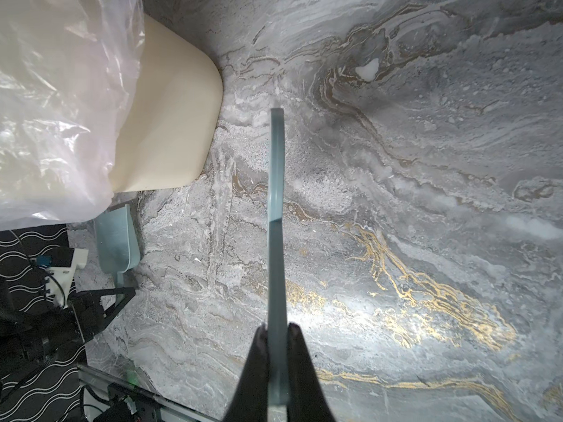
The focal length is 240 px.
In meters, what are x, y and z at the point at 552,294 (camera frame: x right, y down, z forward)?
(0.198, 0.057, 0.179)

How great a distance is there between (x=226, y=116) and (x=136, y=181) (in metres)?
0.139

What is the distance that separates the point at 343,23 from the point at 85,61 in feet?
0.735

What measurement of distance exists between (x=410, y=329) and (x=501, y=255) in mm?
97

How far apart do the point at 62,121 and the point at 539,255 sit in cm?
34.4

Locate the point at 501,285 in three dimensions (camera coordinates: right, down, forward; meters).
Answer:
(0.175, 0.055, 0.192)

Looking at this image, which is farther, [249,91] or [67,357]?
[67,357]

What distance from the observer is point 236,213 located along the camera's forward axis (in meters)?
0.326

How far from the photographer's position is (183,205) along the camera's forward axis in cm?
38.2

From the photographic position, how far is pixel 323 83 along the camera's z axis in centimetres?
25.0

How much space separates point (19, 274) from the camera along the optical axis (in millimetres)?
597

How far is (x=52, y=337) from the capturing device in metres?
0.342

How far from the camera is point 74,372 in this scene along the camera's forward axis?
664 mm

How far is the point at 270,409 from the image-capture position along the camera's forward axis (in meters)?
0.070

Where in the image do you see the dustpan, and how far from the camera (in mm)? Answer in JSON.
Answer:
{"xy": [116, 237], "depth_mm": 496}

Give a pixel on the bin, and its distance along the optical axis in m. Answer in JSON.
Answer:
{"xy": [170, 109], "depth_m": 0.256}

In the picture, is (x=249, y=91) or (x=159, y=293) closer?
(x=249, y=91)

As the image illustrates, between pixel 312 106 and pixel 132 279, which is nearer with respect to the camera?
pixel 312 106

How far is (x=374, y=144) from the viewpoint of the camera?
0.754 ft
